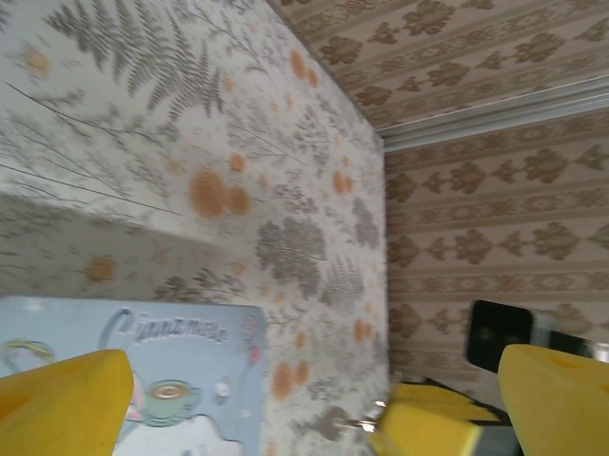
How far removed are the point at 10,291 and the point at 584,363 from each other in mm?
253

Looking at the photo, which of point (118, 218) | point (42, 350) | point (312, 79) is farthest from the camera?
point (312, 79)

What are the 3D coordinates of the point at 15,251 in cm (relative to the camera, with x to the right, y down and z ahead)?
(-16.3, 1.3, 20.5)

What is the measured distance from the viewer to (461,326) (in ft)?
2.249

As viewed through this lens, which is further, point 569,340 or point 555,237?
point 555,237

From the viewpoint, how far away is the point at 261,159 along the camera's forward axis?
414 millimetres

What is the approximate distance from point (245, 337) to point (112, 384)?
0.167 meters

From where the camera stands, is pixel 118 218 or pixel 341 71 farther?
pixel 341 71

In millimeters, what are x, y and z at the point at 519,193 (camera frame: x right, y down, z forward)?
(395, -66, 687)

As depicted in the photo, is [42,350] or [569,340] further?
[569,340]

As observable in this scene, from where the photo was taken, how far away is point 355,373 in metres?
0.570

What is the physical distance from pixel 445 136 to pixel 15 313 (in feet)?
2.575

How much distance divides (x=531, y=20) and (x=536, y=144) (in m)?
0.246

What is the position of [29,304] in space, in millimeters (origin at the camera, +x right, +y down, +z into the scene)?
(-109, 30, 144)

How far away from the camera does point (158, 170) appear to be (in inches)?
11.51

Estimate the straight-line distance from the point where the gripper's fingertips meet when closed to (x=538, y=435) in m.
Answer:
0.052

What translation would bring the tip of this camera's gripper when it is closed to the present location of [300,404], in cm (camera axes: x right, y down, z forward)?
(-1.1, 17.2, 33.9)

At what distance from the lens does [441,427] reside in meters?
0.153

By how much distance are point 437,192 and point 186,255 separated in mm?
596

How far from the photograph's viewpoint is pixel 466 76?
2.112 ft

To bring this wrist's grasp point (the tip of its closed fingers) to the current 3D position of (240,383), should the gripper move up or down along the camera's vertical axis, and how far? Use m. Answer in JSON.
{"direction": "down", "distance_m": 0.067}

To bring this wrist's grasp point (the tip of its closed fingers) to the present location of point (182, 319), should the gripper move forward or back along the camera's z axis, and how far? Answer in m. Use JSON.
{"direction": "forward", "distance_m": 0.112}

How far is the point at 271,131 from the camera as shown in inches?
17.18

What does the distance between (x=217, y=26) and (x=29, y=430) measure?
39.1cm

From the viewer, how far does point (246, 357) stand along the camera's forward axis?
24.9 cm

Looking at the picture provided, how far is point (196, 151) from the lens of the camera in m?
0.330

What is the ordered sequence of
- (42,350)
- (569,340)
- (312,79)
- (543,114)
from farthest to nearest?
1. (543,114)
2. (312,79)
3. (569,340)
4. (42,350)
